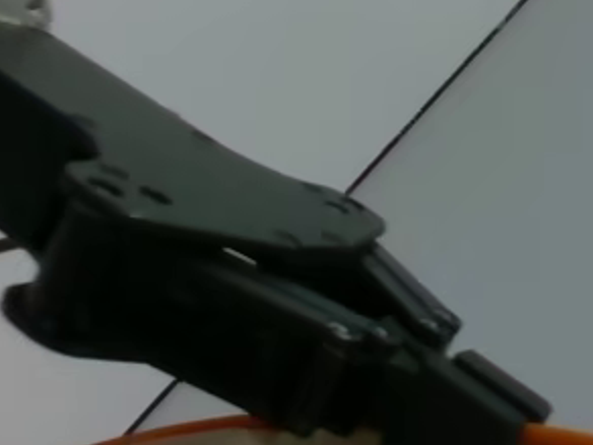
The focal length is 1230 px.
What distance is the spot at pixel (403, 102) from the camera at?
Estimated at 90.6 centimeters.
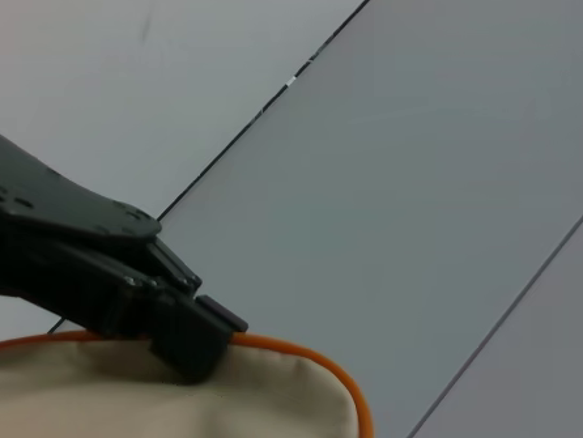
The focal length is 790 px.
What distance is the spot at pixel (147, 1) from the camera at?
Estimated at 82.7 centimeters.
